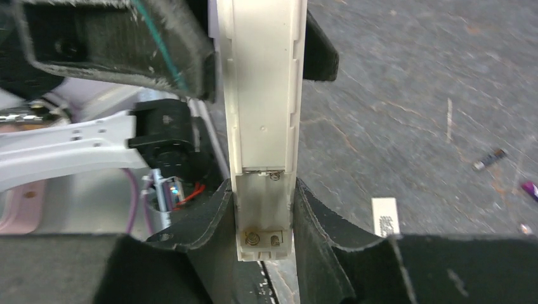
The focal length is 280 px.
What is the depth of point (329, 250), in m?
0.064
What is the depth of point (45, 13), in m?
0.096
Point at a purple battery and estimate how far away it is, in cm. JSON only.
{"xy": [529, 187], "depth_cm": 30.8}
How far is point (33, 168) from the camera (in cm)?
31.2
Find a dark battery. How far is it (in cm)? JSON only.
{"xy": [492, 158], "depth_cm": 33.1}
